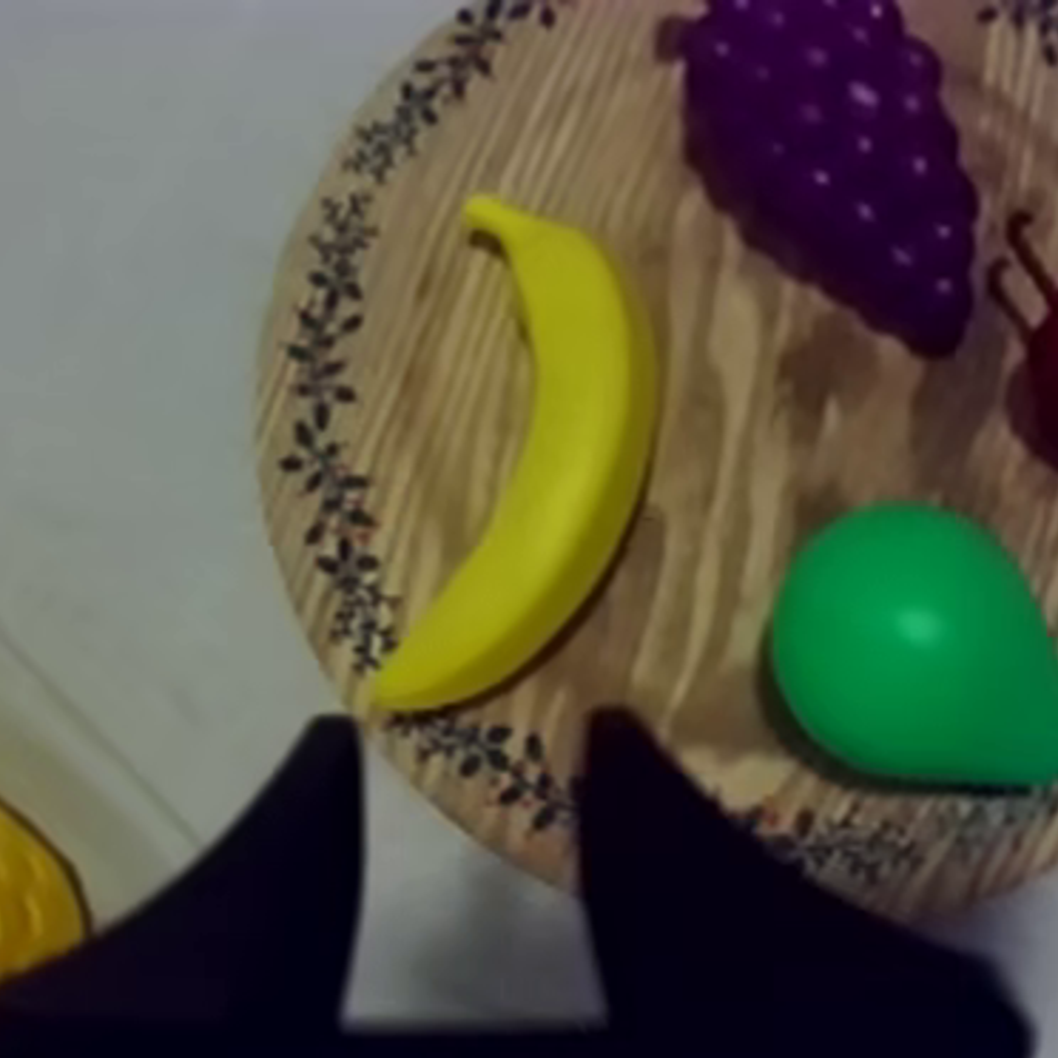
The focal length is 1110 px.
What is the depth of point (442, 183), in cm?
35.5
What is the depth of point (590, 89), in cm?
34.9
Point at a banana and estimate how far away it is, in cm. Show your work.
Pixel: (547, 456)
Edge pixels: (485, 695), (578, 233)
Span in pixels = √((578 − 485)² + (695 − 233)²) = 471 px
Real span ≈ 13.6 cm
Distance from the camera = focal length × real span ÷ span in pixels = 1110 × 13.6 ÷ 471 = 32.1 cm
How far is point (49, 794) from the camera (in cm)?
37.8
